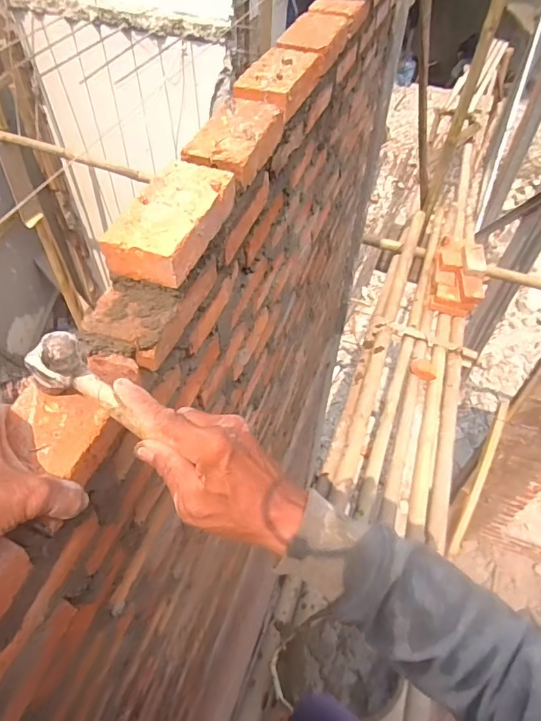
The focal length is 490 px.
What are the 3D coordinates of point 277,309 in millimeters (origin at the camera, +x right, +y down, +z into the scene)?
(12, -92, 893)

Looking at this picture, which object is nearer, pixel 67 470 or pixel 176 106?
pixel 67 470

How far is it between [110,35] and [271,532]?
277.8cm

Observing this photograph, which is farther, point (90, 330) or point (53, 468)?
point (90, 330)

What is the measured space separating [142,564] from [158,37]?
2.550 meters

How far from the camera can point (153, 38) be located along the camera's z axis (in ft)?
7.774

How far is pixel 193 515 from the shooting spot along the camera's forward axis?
1.144ft

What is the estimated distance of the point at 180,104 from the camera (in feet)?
8.402

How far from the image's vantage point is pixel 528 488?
2.480 metres

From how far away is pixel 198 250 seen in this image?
1.591ft

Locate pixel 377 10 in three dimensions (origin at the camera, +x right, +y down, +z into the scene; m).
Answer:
(0.215, -0.701, 0.990)

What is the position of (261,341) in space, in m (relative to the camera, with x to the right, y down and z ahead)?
(-0.016, -0.032, 0.842)

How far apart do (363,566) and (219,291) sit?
0.350 meters

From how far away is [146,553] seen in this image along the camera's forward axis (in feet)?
1.925

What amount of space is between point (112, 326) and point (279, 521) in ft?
0.776

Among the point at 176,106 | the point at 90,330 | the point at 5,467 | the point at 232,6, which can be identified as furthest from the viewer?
the point at 176,106

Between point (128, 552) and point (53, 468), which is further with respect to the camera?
point (128, 552)

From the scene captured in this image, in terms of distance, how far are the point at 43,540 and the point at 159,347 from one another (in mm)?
186

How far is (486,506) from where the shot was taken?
2.566m

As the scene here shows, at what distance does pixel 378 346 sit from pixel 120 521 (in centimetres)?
143.7

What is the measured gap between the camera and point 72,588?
43.2 cm

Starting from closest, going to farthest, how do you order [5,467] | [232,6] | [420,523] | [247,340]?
[5,467]
[247,340]
[420,523]
[232,6]

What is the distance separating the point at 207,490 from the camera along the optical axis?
0.348 metres
